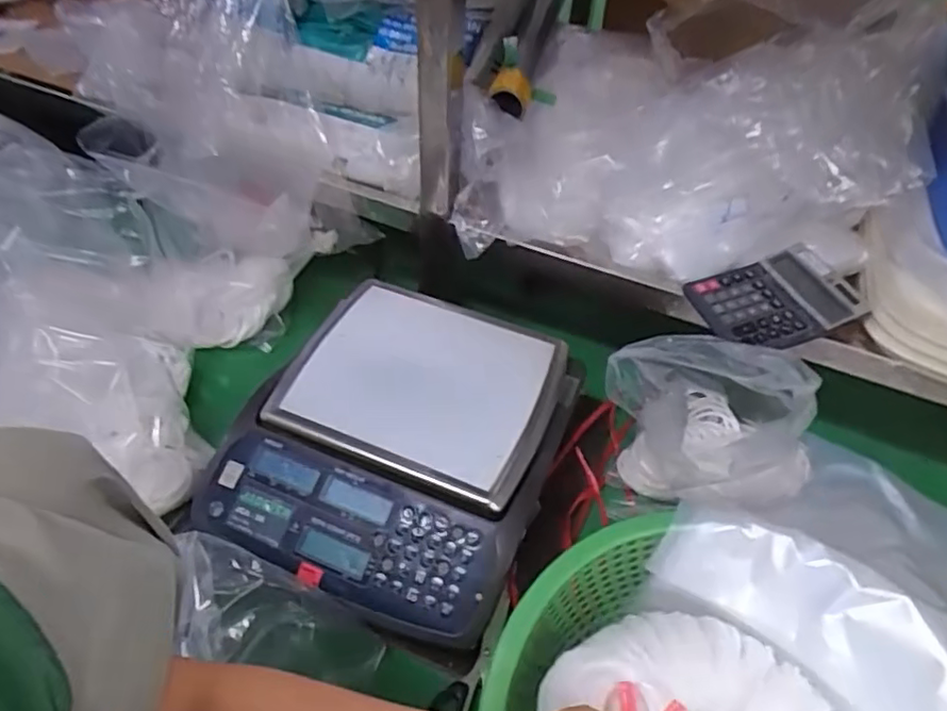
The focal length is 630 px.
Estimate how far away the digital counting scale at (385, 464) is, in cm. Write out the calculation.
Edges: (503, 321), (370, 622)
Actual span ≈ 38.3 cm
Apparent span = sqrt((503 - 370)^2 + (622 - 321)^2) = 329 px
Distance from the camera = focal length * actual span / apparent span = 630 * 38.3 / 329 = 73.3 cm
